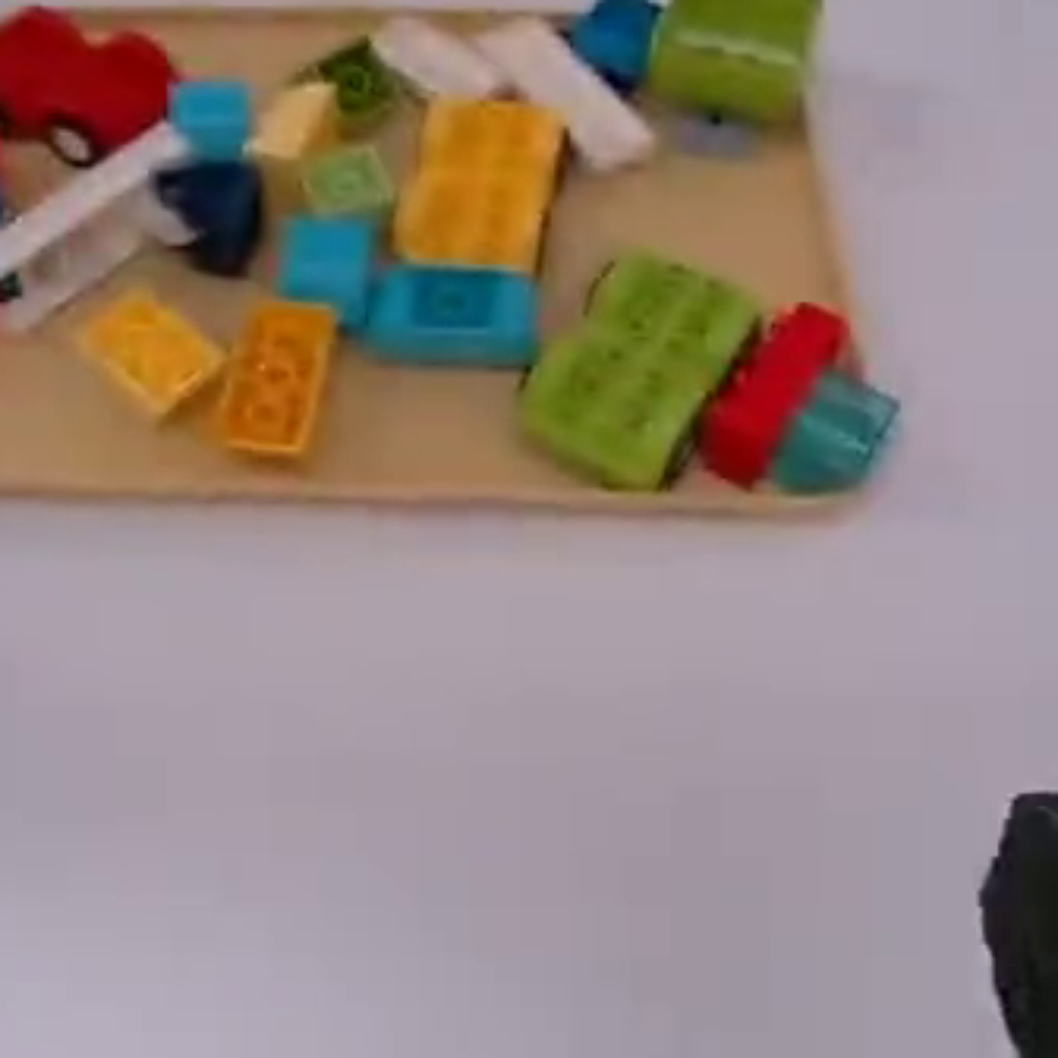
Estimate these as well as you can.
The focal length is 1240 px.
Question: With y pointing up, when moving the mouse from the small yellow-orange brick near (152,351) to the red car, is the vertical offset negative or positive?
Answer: Positive

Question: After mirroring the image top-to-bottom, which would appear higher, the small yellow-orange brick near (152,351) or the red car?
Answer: The small yellow-orange brick

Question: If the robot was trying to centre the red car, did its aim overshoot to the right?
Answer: Yes

